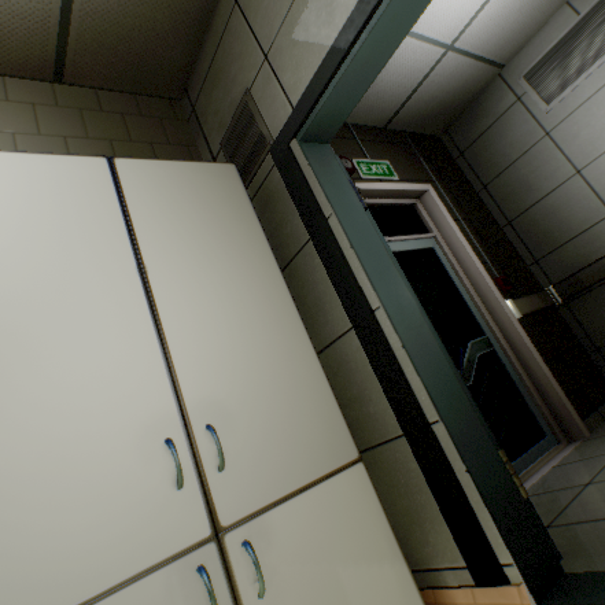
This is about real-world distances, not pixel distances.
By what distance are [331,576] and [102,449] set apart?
81 centimetres

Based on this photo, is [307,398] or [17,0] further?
[17,0]

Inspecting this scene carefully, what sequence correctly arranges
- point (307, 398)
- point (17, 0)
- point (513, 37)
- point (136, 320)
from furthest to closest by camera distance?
point (513, 37), point (17, 0), point (307, 398), point (136, 320)

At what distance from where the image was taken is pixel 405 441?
73.5 inches

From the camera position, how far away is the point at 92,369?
4.67 ft

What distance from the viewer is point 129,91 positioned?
9.44 feet

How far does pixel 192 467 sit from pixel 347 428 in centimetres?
61

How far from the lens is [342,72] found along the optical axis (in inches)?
71.3

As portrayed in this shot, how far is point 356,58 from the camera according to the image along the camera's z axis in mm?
1758

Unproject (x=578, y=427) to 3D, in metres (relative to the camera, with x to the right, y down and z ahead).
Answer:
(2.16, 0.96, 3.52)

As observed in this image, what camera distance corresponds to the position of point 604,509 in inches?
81.3

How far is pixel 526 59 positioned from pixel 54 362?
15.7 ft

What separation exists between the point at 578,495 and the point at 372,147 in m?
3.16

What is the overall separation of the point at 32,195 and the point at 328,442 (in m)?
1.41

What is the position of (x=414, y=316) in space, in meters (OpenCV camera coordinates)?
(0.49, 0.05, 1.91)

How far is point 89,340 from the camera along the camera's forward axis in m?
1.46

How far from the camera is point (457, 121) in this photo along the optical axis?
4.78 metres

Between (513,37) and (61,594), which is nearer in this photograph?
(61,594)

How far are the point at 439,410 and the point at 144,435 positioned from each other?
1.05 meters

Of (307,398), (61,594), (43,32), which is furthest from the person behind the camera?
(43,32)

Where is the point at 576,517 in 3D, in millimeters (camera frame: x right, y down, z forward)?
(1269, 978, 2126)

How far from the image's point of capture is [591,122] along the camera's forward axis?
375 centimetres

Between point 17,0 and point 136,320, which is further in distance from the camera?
point 17,0
